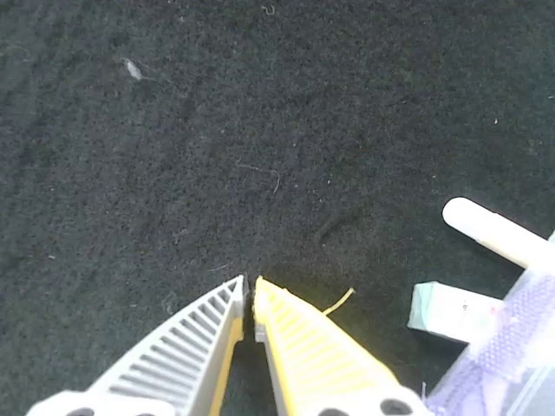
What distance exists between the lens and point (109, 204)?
177mm

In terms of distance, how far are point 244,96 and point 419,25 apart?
0.101 metres

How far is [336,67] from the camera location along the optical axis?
20.0 cm

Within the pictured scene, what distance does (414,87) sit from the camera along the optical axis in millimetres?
195

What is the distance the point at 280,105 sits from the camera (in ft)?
0.633

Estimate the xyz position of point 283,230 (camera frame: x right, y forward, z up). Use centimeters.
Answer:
(0.3, 17.2, -1.0)

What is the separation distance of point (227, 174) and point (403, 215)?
0.082 meters

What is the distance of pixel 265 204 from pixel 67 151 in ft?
0.322

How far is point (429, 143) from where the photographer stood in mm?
186

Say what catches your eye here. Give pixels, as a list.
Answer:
- eraser [451,313]

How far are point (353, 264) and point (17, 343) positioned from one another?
141 mm

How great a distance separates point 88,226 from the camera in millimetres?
174

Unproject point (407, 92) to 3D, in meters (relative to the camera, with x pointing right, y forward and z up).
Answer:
(0.064, 0.195, 0.058)

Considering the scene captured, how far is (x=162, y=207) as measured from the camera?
0.176 m

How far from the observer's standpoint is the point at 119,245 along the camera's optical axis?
17.1 centimetres
